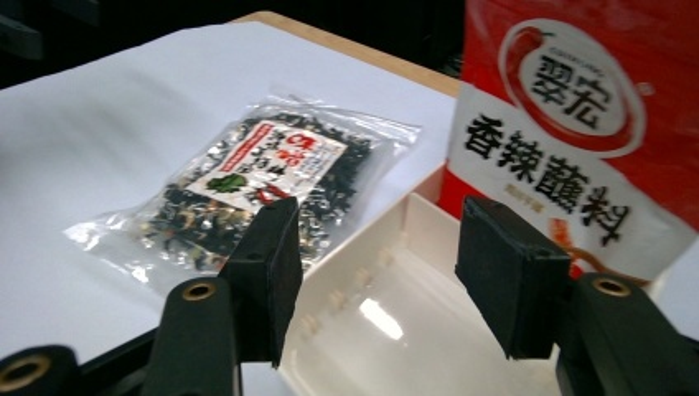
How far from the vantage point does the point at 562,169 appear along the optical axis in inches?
7.57

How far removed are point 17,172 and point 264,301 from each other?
44.0 cm

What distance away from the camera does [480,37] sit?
206 millimetres

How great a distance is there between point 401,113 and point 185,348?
0.40m

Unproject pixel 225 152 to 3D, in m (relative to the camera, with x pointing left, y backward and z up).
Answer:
(0.122, -0.352, 0.045)

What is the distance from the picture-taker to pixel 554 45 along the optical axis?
0.533 ft

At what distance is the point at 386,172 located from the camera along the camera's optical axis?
1.153ft

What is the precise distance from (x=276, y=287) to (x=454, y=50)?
205.2 centimetres

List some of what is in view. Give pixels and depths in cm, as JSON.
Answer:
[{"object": "tray", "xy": [388, 330], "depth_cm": 24.2}, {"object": "red packet", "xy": [567, 124], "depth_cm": 17.9}]

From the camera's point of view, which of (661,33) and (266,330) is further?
(661,33)

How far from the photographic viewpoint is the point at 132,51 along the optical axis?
55.3cm

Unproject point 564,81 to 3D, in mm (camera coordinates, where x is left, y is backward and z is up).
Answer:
(-102, -168, 55)

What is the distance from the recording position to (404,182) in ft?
1.13

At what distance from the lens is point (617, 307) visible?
6.1 centimetres

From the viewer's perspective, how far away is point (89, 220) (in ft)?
1.04

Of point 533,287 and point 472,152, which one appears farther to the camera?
point 472,152

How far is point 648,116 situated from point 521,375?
160mm

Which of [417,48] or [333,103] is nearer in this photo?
[333,103]
